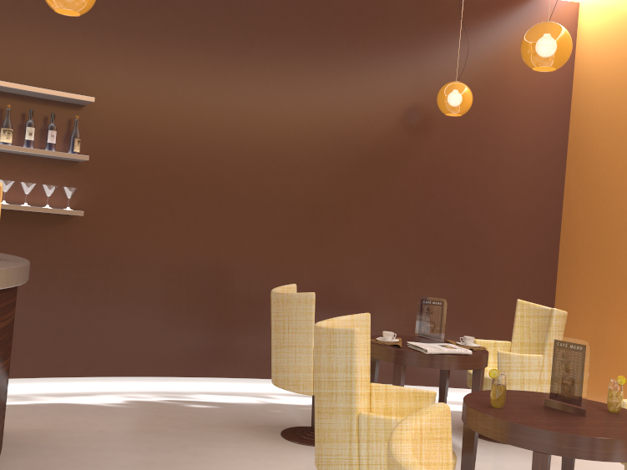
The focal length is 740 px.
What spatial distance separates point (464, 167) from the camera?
22.4ft

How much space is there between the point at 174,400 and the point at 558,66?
372cm

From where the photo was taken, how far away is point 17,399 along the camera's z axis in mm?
5410

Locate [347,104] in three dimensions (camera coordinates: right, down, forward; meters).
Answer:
(0.31, -1.17, 6.62)

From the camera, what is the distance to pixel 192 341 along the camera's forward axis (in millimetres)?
6253

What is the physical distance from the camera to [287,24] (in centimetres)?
645

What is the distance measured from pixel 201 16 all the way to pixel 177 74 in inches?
21.5

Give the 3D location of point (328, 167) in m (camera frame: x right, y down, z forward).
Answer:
(0.13, -0.60, 6.58)

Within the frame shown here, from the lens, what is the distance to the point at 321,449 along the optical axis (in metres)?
3.21

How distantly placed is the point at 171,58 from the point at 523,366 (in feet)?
12.1

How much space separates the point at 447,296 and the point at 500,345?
978 mm

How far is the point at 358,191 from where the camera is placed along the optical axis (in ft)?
21.8

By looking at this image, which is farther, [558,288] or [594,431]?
[558,288]

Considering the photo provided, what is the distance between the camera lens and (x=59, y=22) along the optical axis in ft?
18.6

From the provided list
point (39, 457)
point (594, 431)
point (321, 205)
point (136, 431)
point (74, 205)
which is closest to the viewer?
point (594, 431)

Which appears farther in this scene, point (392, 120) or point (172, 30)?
point (392, 120)

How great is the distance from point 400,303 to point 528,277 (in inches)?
49.5

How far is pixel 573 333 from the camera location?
656cm

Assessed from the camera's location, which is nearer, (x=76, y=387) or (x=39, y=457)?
(x=39, y=457)

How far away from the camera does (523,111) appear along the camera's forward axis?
691cm

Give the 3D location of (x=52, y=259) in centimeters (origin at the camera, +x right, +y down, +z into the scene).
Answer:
(-202, 19, 572)

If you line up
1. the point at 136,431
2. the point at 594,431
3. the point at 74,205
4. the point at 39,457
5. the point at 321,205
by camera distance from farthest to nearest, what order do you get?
the point at 321,205, the point at 74,205, the point at 136,431, the point at 39,457, the point at 594,431

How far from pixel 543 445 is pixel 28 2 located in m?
4.76
